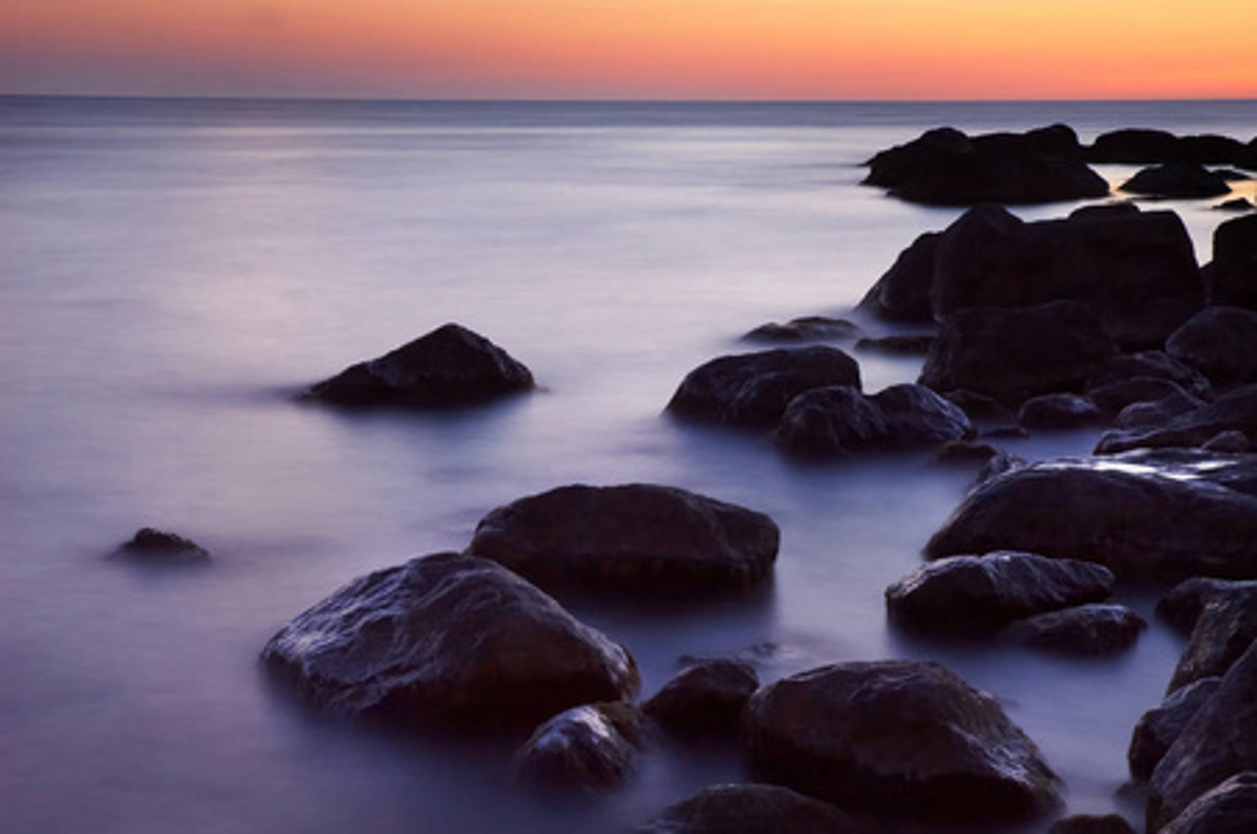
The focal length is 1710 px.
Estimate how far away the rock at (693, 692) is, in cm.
508.2
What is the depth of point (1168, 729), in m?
4.762
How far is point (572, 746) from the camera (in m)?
4.770
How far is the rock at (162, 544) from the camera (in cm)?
725.4
